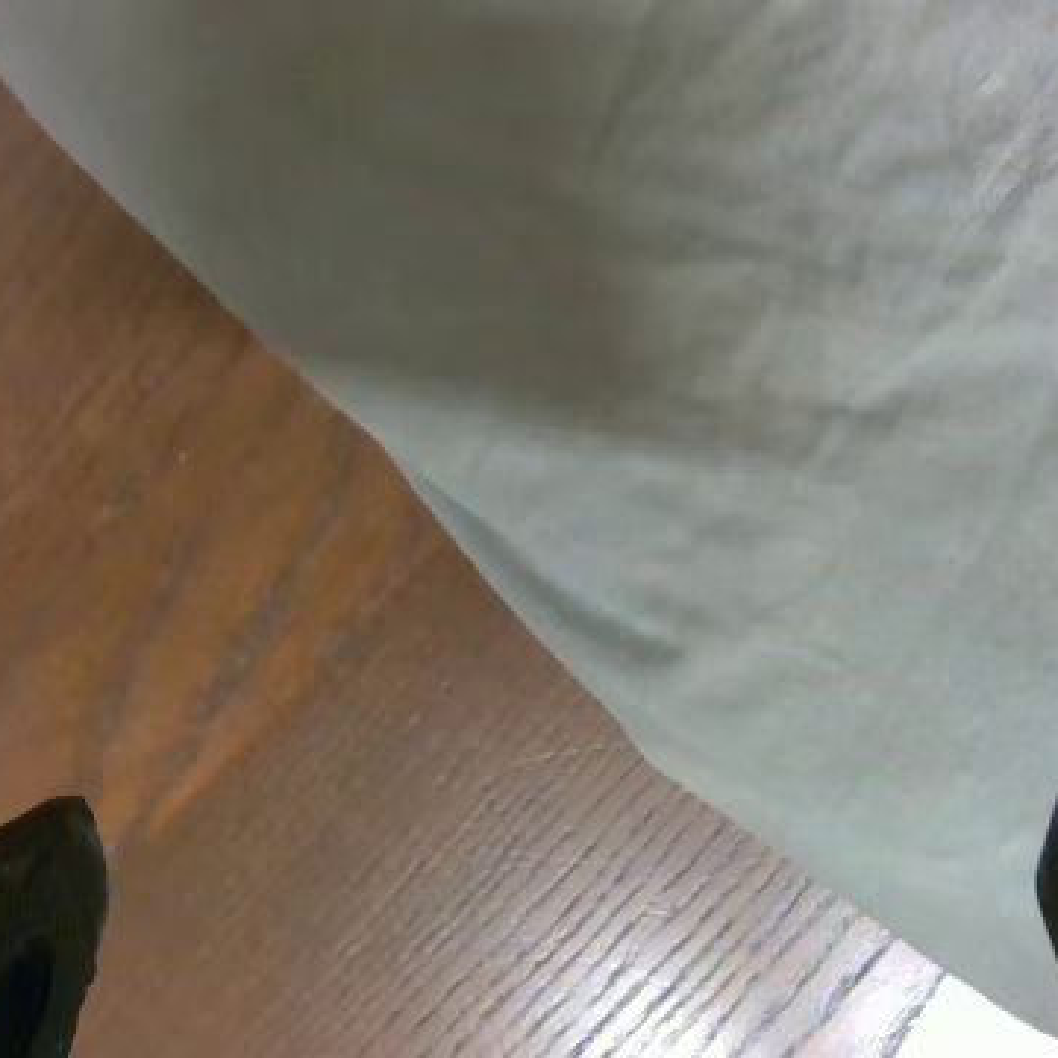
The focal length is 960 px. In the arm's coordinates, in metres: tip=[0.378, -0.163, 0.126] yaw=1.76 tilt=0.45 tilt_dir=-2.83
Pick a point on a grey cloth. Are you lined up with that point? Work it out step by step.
Grey cloth: pixel (909, 339)
Where the gripper would land: (594, 701)
Gap right in the picture ≈ 0.061 m
Gap up in the picture ≈ 0.074 m
Picture right, in the arm's axes = (cos(yaw), sin(yaw)) = (cos(1.76), sin(1.76)) = (-0.188, 0.982)
Picture up, in the arm's axes = (-sin(yaw), cos(yaw)) = (-0.982, -0.188)
Move = gap right × picture right + gap up × picture up = 0.061 × (-0.188, 0.982) + 0.074 × (-0.982, -0.188) = (-0.084, 0.046) m
Goal = tip + move = (0.378, -0.163) + (-0.084, 0.046) = (0.294, -0.117) m
Distance to move = √((-0.084)² + 0.046²) = 0.096 m
Lined up (within 0.02 m)? 0.096 ≥ 0.02, so no
